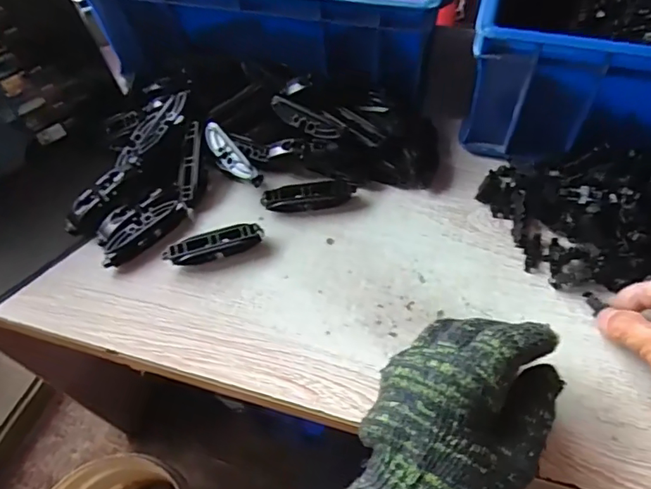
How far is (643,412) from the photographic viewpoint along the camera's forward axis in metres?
0.339

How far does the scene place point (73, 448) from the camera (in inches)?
42.03

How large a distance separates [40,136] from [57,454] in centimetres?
85.1

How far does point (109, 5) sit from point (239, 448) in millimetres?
883

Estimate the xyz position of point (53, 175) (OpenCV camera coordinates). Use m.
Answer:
(-0.269, -0.068, 0.501)

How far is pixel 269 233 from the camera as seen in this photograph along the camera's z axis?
0.441 metres

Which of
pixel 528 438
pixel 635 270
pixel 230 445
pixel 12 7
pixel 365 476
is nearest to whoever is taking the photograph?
pixel 528 438

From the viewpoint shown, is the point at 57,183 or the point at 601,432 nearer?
the point at 601,432

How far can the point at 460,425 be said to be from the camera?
268mm

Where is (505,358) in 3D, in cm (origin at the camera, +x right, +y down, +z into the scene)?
(9.9, 6.3, 28.0)

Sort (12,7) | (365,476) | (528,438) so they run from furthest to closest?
(12,7)
(365,476)
(528,438)

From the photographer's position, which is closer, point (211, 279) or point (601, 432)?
point (601, 432)

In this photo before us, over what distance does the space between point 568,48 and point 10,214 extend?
50.2 centimetres

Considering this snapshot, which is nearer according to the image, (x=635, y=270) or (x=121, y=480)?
(x=635, y=270)

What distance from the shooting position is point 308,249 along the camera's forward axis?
0.429 meters

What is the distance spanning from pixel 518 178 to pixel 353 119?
15.6 centimetres

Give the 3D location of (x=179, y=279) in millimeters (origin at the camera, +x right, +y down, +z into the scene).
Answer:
(-121, 29, 421)

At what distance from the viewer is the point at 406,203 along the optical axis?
1.470ft

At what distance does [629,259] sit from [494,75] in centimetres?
17.7

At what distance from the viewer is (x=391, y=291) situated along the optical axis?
1.320 ft

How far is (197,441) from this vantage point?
3.491ft

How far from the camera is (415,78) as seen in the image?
0.453m

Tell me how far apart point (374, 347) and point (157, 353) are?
16.6 centimetres
